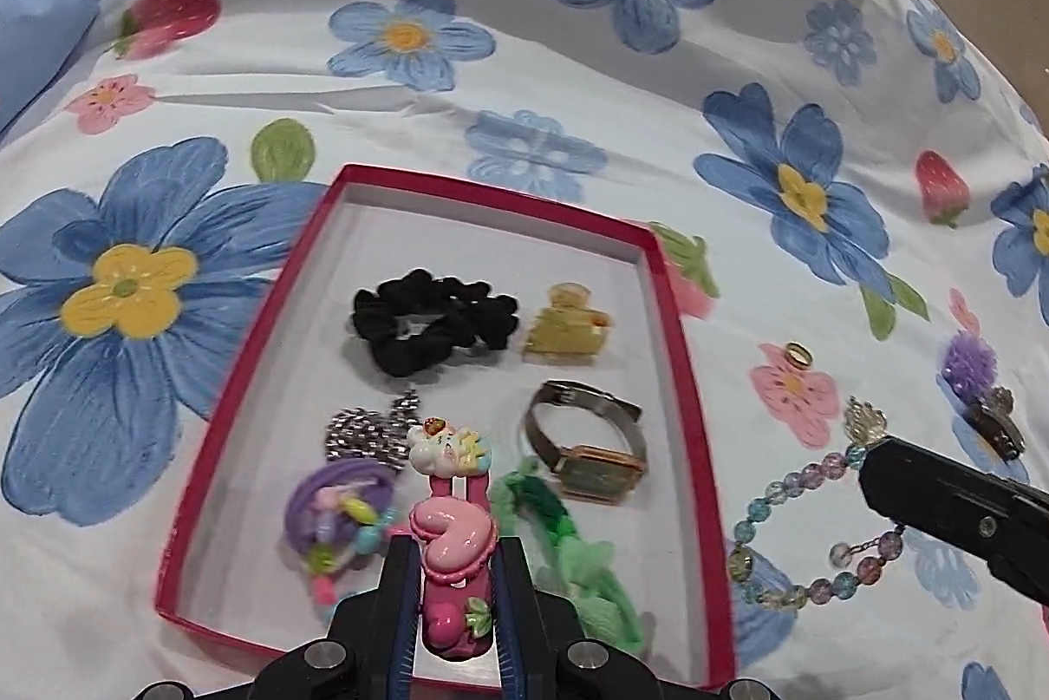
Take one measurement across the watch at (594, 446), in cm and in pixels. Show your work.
Real span ≈ 5.8 cm
Edges: (524, 421), (646, 465)
Span in the image = √((646 − 524)² + (465 − 421)²) = 130 px
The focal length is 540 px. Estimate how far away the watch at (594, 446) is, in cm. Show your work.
Depth = focal length × real span / span in the image = 540 × 5.8 / 130 = 24.1 cm
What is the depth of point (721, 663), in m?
0.17
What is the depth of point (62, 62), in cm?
32.7
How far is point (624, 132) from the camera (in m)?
0.41
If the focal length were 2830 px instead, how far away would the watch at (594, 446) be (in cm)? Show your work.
Depth = focal length × real span / span in the image = 2830 × 5.8 / 130 = 126.3 cm
